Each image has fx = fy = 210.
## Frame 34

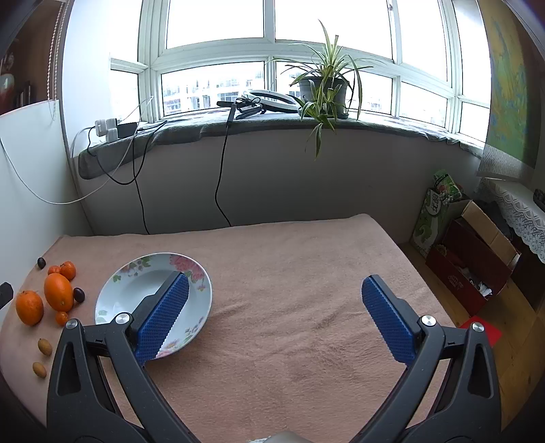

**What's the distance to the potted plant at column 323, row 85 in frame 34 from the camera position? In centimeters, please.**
38 cm

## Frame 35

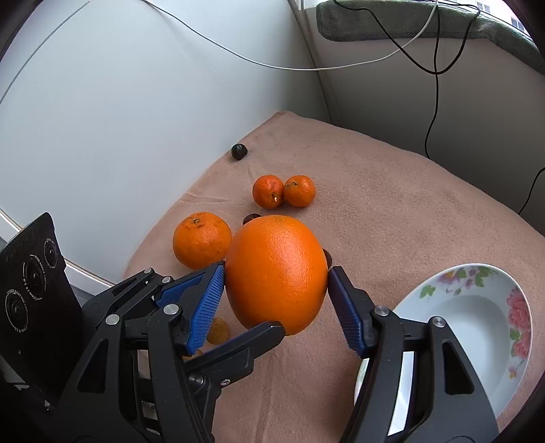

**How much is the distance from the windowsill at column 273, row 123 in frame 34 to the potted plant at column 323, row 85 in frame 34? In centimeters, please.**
15 cm

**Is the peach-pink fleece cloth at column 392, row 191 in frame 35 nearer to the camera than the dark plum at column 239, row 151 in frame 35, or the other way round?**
The peach-pink fleece cloth

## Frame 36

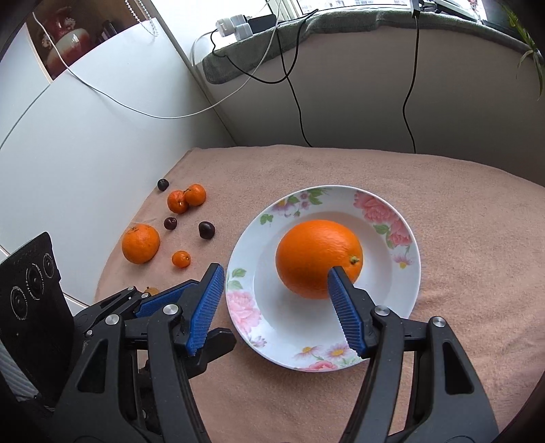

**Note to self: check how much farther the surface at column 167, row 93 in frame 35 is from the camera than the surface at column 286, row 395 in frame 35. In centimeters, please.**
10 cm

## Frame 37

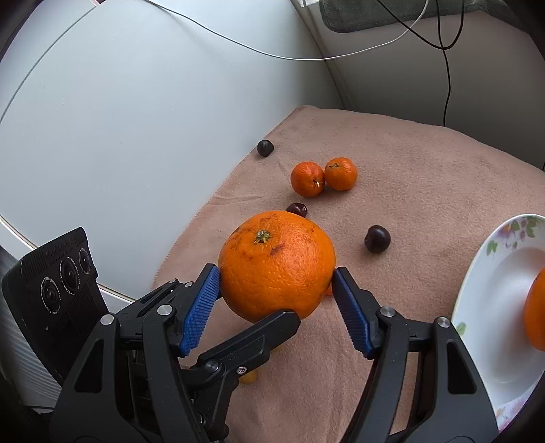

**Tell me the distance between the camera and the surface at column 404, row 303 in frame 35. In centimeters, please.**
12 cm

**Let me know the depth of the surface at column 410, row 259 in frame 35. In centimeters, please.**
17 cm

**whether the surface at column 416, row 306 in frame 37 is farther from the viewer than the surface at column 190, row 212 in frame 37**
Nope

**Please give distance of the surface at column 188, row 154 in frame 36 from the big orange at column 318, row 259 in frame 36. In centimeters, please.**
47 cm

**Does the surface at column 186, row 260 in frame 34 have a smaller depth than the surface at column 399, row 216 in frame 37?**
Nope

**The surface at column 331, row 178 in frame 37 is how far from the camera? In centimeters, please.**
22 cm

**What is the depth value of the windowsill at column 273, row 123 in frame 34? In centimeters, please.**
45 cm

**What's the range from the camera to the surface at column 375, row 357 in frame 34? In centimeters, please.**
17 cm

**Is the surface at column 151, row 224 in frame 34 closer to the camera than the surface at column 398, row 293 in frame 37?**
Nope

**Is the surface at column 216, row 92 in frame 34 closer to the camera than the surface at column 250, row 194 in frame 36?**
Nope

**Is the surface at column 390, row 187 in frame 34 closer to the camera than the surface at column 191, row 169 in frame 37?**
Nope

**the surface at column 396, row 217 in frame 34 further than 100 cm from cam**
Nope

